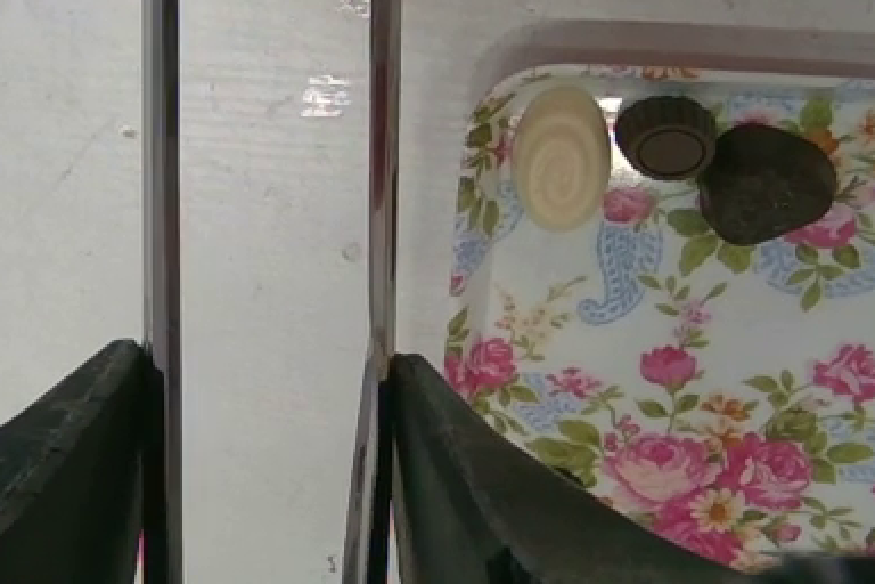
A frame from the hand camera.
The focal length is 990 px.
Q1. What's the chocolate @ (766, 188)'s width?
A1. 3.4 cm

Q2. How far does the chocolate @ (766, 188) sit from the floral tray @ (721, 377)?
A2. 6.9 cm

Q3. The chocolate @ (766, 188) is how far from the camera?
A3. 24.7 cm

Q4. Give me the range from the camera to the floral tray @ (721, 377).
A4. 29.0 cm

